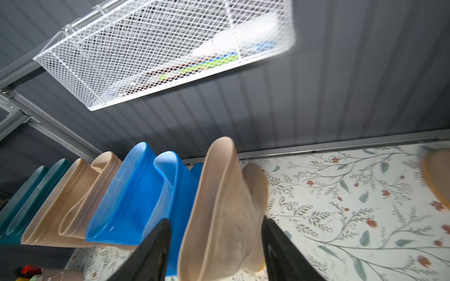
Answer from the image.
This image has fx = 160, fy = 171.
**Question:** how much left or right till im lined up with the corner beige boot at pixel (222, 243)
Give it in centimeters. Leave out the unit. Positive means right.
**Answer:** +0.5

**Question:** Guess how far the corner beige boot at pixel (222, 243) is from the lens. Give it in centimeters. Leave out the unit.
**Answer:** 18.3

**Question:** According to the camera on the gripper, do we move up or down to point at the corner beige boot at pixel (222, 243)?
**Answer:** down

